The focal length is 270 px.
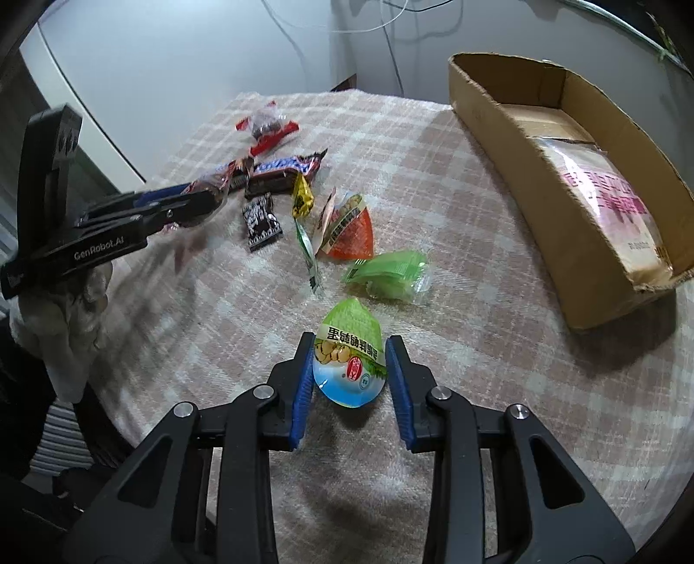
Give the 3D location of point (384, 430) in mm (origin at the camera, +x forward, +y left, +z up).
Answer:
(113, -17, -76)

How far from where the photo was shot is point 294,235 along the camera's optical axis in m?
0.185

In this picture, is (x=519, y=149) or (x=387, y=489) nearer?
(x=387, y=489)

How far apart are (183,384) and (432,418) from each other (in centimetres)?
16.0

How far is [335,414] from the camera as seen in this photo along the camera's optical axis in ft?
0.399

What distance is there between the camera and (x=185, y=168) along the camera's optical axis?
28.4 centimetres

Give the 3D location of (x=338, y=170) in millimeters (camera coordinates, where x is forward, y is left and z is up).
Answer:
(208, 8, 85)

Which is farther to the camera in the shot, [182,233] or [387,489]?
[182,233]

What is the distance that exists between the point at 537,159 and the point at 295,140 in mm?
222

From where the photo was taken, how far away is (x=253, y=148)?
0.767ft

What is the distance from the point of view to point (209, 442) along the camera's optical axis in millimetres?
60

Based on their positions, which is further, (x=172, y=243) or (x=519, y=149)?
(x=172, y=243)

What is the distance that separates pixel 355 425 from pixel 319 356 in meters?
0.045

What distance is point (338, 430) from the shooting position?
0.117 meters

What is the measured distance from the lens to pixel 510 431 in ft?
0.184

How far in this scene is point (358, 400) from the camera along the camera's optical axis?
0.335 feet

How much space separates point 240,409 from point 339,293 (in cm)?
9.8

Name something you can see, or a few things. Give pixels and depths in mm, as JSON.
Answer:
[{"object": "open cardboard box", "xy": [521, 143], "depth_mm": 116}, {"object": "green pack", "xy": [386, 271], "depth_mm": 134}, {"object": "yellow sachet", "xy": [302, 198], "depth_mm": 176}, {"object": "orange pack", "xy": [349, 230], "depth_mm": 155}, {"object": "pink checked cloth", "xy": [434, 182], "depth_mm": 182}, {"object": "black packet", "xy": [260, 221], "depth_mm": 188}]
